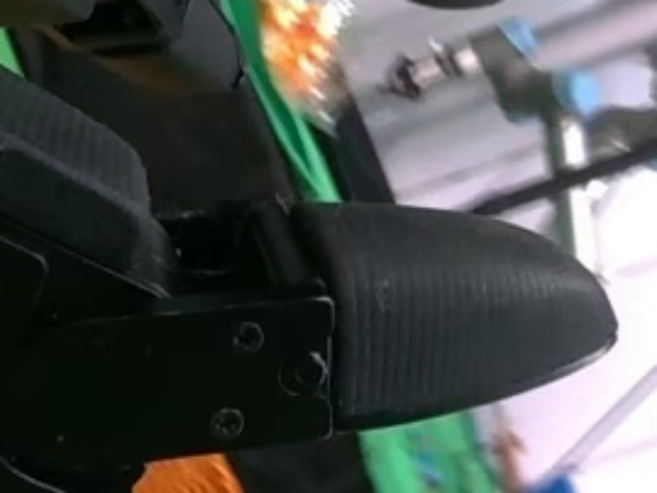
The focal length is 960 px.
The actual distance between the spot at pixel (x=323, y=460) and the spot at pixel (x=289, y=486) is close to 5.0 centimetres.
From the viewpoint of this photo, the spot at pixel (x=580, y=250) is 161.8 centimetres away.
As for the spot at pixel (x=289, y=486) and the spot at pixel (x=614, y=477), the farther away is the spot at pixel (x=614, y=477).
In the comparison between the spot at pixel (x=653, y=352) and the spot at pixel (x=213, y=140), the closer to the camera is the spot at pixel (x=213, y=140).
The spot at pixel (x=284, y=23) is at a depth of 108.1 centimetres.
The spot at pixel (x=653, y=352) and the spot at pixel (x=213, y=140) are 152.6 centimetres apart.
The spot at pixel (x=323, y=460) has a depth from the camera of 109.8 centimetres.
